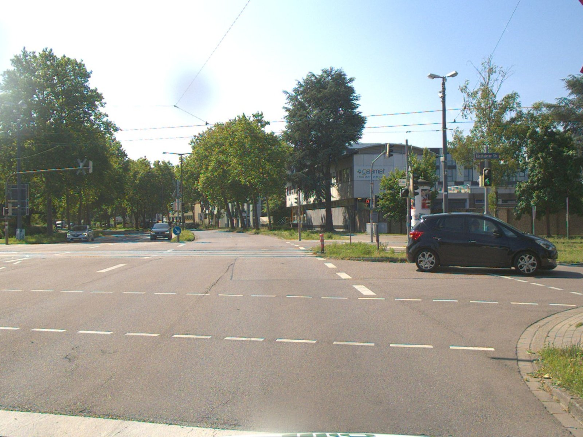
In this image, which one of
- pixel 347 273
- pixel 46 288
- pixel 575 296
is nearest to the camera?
pixel 575 296

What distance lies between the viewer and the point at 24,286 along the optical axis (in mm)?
13675

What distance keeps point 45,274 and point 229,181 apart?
6235 centimetres

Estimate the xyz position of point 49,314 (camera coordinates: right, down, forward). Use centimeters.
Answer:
(-387, 146, 947)

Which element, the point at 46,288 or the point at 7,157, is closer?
the point at 46,288

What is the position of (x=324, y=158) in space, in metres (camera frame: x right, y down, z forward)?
(3.59, -6.36, 64.84)

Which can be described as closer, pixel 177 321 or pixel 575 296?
pixel 177 321

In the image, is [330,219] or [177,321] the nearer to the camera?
[177,321]

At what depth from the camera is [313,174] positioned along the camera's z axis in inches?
2563

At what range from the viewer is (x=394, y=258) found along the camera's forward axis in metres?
19.5

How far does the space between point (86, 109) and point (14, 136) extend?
776cm

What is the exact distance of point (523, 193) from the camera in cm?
4466

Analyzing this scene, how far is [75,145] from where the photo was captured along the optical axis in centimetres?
5712

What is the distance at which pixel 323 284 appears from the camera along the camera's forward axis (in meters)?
13.5

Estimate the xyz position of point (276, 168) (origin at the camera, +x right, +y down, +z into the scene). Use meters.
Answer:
(-1.70, -5.30, 64.64)

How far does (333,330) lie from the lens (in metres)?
8.03

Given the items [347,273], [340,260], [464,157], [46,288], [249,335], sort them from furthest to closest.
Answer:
1. [464,157]
2. [340,260]
3. [347,273]
4. [46,288]
5. [249,335]

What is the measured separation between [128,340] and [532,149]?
134ft

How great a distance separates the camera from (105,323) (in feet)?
28.5

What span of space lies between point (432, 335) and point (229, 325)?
110 inches

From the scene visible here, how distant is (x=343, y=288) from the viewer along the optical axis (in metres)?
12.7

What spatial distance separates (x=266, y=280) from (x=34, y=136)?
53106mm

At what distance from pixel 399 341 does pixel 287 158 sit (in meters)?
54.6
